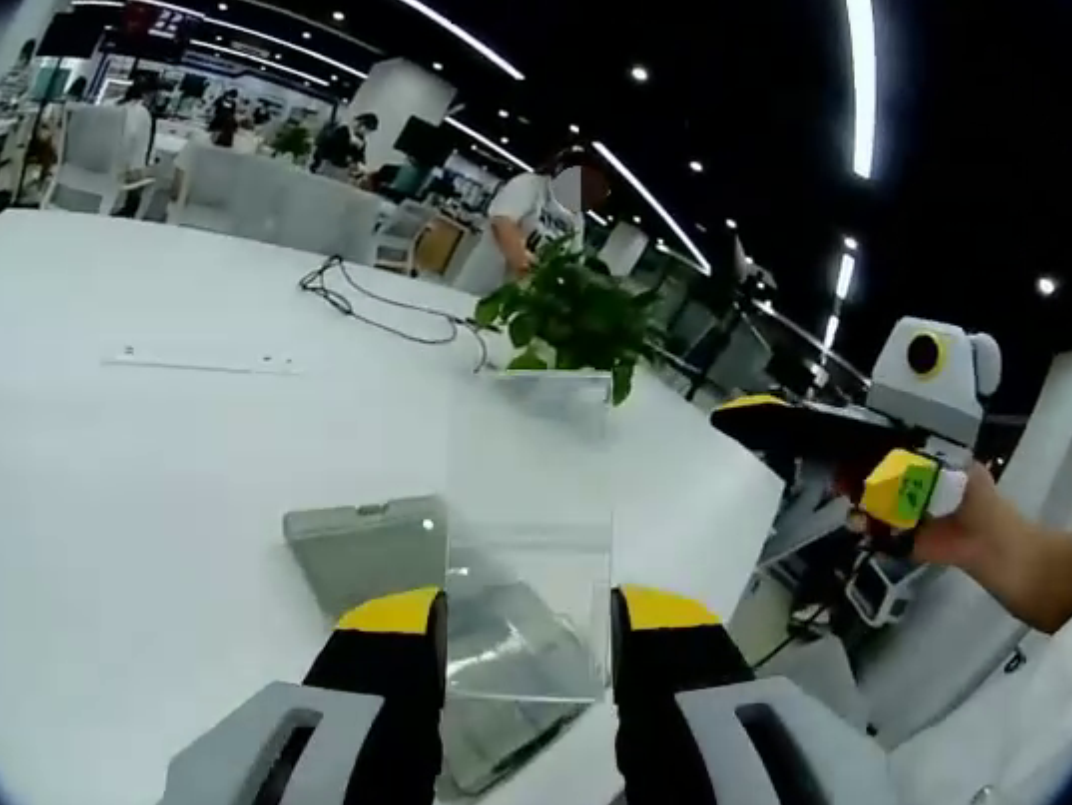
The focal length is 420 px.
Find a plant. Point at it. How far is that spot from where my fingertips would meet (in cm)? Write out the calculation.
Where the fingertips would meet: pixel (536, 602), depth ≈ 11.6 cm
Plant: pixel (569, 318), depth ≈ 70.2 cm
Ahead = object depth − fingertip depth = 70.2 − 11.6 = 58.6 cm
Right of the fingertips ≈ 7.4 cm
Down from the fingertips ≈ -20.6 cm
Distance = √(ahead² + right² + down²) = √(58.6² + 7.4² + (-20.6)²) = 62.6 cm
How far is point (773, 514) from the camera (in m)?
1.053
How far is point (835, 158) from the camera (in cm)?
225.6
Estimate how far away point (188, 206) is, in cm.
104.4
